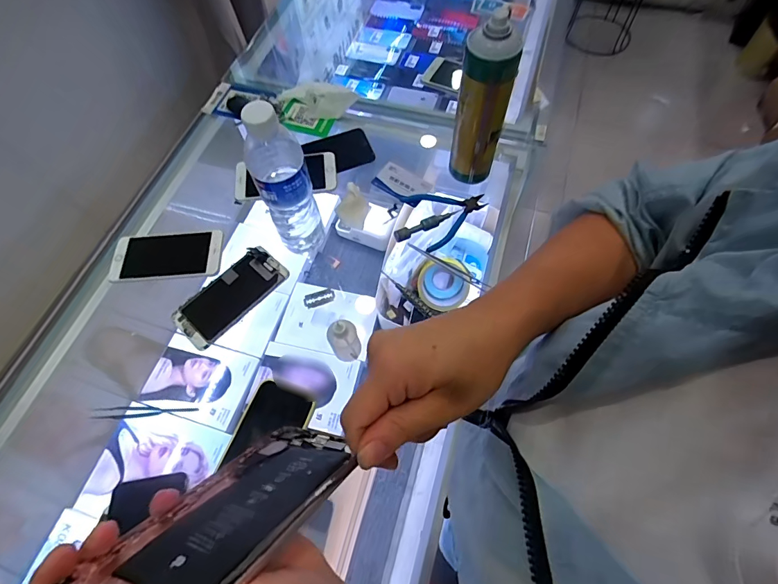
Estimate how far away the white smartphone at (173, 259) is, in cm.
57.4
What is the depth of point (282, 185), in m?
0.44
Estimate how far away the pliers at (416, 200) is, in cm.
60.9
